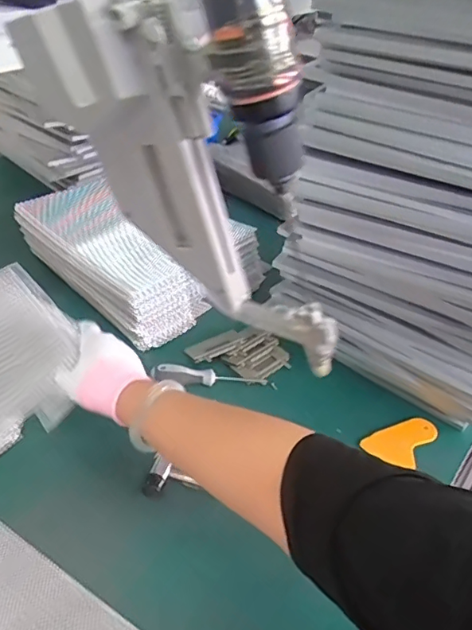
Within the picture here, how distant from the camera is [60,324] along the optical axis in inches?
28.36

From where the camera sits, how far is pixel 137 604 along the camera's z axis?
0.510 meters

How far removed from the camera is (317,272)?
2.335 ft

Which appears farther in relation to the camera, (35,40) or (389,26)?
(389,26)

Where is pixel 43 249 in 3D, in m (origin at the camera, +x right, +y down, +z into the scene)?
(-0.323, -0.110, 0.871)

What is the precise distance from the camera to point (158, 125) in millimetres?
266

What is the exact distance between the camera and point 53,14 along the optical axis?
228mm

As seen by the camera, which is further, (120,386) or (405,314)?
(405,314)

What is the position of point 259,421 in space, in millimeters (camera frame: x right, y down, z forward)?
(20, 95, 468)

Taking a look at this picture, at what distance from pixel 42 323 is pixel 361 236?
0.444 meters

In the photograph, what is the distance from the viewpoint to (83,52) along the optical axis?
233mm

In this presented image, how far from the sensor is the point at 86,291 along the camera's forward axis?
2.763ft

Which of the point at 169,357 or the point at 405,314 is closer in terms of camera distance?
the point at 405,314

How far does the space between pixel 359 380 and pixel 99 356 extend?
0.382m

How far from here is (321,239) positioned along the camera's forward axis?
63.0 cm

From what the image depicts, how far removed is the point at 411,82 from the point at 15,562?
0.606 meters

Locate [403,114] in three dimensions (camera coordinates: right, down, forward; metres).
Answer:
(0.163, -0.194, 0.507)

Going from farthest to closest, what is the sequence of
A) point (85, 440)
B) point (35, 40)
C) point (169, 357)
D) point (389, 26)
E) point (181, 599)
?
point (169, 357) → point (85, 440) → point (181, 599) → point (389, 26) → point (35, 40)

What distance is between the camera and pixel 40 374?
67.1cm

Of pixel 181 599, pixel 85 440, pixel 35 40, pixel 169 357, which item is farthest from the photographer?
pixel 169 357

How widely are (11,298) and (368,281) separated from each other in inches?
19.92

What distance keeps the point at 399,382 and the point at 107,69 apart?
0.597 m

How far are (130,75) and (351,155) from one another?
1.193 feet
